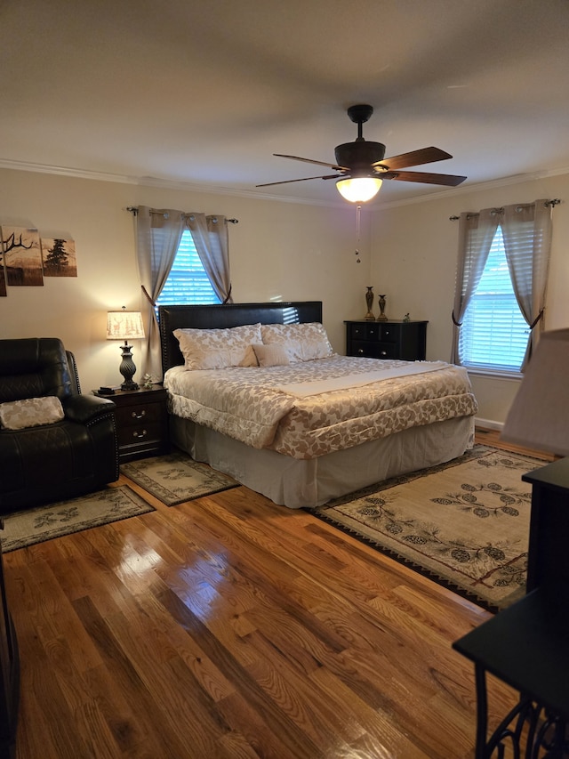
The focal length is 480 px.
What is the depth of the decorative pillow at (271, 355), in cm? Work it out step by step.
Endpoints: (255, 356), (289, 355)
Physical span ≈ 32.7 cm
Apparent span = √((289 − 255)² + (356 − 355)²) = 34 px
Depth = focal length × physical span ÷ apparent span = 480 × 32.7 ÷ 34 = 461.6 cm
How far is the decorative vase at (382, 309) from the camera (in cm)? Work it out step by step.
Endpoints: (382, 294), (382, 321)
Physical span ≈ 33.5 cm
Apparent span = 321 − 294 = 27 px
Depth = focal length × physical span ÷ apparent span = 480 × 33.5 ÷ 27 = 595.6 cm
